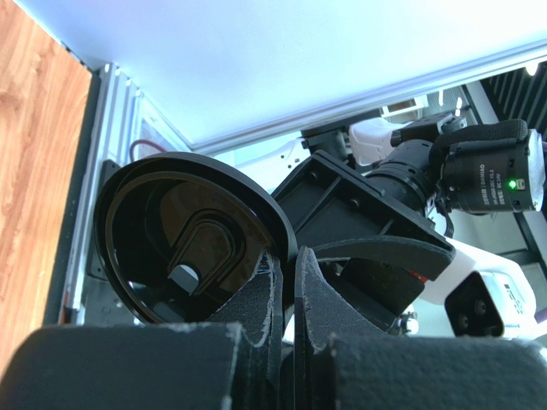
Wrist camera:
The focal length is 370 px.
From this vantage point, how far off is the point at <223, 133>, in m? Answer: about 0.918m
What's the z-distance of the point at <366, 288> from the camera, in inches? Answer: about 10.0in
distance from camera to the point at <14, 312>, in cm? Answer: about 42.3cm
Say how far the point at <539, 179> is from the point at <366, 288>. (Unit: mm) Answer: about 135mm
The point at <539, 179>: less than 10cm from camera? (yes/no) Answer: no
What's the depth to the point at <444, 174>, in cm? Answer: about 26.4cm
